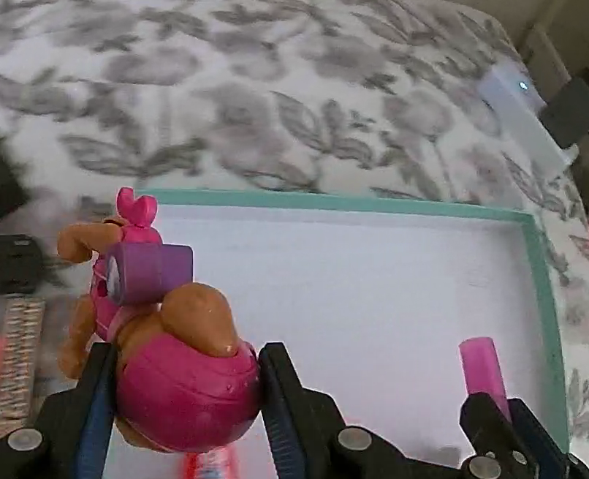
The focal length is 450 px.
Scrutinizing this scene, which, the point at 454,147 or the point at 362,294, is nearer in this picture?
the point at 362,294

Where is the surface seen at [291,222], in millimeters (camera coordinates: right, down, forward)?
(-2, -10, 260)

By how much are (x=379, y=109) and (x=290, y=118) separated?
7.4 centimetres

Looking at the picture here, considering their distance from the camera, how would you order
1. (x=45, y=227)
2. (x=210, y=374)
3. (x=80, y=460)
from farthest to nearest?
(x=45, y=227), (x=210, y=374), (x=80, y=460)

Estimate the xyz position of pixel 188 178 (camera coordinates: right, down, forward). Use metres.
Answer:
(-0.063, -0.037, 0.262)

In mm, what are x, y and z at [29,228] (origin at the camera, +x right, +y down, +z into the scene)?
(-149, -6, 222)

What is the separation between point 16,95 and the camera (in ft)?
0.822

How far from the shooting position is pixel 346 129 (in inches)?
12.13

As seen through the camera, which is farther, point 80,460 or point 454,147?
point 454,147

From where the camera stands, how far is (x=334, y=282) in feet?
0.836

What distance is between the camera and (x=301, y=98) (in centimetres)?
30.9

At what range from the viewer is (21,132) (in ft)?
0.797

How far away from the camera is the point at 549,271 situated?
312 mm

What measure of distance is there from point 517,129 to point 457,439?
271mm

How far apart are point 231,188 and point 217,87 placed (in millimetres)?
78

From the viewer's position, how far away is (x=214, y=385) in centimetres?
9.7

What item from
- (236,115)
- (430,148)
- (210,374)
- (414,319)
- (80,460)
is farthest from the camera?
(430,148)

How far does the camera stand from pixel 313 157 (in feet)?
0.958

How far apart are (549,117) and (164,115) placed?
0.328 metres

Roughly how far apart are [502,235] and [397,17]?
22.4cm

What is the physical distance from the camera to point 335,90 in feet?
1.054

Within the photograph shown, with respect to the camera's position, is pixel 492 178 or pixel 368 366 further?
pixel 492 178

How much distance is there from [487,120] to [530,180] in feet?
0.205
